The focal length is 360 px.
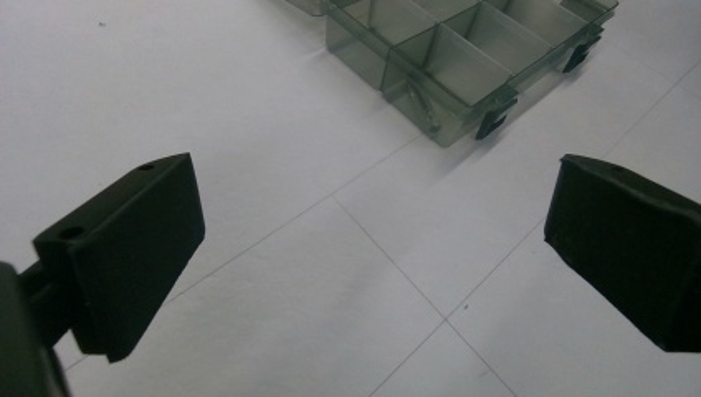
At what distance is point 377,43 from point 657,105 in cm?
24.2

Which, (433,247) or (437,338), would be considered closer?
(437,338)

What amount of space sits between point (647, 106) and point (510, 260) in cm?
20.1

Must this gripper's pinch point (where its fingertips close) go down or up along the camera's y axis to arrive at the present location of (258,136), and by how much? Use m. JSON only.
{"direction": "up", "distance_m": 0.035}

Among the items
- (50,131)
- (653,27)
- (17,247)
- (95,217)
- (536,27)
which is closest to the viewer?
(95,217)

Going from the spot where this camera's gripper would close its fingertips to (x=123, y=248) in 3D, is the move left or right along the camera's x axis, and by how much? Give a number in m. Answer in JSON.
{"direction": "left", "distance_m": 0.046}

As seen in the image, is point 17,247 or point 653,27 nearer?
point 17,247

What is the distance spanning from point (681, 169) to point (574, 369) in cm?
18.2

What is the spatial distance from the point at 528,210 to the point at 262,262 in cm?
16.3

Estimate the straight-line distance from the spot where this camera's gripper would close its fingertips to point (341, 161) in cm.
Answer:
12.1

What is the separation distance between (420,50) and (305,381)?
219 millimetres

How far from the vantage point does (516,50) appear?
262 millimetres

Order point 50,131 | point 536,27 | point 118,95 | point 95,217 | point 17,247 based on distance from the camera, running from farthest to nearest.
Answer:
point 536,27 > point 118,95 > point 50,131 > point 17,247 > point 95,217

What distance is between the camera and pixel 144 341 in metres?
0.16

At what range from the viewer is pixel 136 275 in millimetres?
68

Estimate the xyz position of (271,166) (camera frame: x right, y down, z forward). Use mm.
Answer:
(-48, -20, 219)

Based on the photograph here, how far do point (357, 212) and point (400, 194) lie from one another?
0.098 feet

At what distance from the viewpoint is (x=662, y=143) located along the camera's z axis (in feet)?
0.88

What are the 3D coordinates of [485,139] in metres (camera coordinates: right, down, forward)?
(0.093, -0.041, 0.249)

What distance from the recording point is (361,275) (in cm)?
19.1

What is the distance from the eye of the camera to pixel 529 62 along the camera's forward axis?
25.8 cm

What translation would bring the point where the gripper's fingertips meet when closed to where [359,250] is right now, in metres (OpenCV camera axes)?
(0.000, 0.033, 0.090)

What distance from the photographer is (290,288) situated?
183mm

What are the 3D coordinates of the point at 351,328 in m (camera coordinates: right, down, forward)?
(0.000, 0.064, 0.176)

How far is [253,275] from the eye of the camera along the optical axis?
0.18 m

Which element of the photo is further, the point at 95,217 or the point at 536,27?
the point at 536,27

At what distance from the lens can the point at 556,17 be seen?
272mm
